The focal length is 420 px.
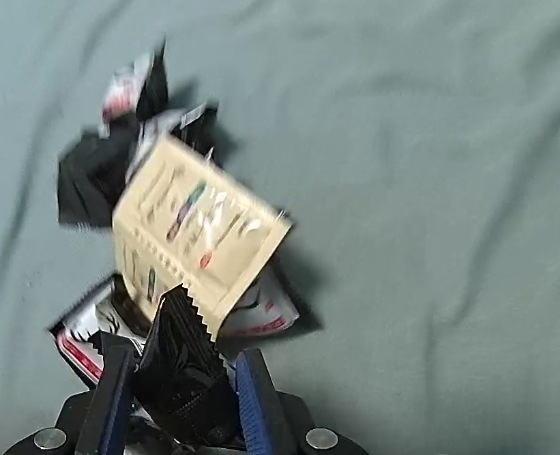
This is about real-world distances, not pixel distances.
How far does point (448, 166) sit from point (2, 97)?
1.173ft

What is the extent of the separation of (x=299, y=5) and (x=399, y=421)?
256 mm

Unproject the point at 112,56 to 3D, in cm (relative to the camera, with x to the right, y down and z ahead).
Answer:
(-12.2, -13.4, 28.7)

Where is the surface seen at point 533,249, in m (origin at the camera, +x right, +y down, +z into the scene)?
(0.123, 0.008, 0.175)

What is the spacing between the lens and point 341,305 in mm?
183

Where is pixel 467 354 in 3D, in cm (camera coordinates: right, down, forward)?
(8.4, 5.2, 16.4)

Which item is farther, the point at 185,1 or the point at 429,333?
the point at 185,1

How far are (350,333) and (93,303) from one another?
12.4 cm

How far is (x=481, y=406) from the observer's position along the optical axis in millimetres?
154

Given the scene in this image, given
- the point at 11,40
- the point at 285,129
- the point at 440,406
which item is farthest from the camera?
the point at 11,40

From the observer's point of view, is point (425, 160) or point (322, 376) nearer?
point (322, 376)

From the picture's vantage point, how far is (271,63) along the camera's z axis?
24.7 centimetres

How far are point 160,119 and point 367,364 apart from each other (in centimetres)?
16.5

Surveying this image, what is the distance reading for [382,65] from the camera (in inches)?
9.07

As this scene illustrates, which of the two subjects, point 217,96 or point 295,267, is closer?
point 295,267

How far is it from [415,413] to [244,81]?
0.660ft

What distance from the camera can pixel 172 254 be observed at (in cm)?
16.3

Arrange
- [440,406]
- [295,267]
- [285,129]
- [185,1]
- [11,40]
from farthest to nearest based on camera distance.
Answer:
[11,40]
[185,1]
[285,129]
[295,267]
[440,406]

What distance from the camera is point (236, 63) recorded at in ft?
0.832

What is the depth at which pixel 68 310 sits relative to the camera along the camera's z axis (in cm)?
20.8

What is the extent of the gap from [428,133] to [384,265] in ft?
0.246

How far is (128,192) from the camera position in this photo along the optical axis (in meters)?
0.178

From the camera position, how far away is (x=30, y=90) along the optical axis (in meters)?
0.299
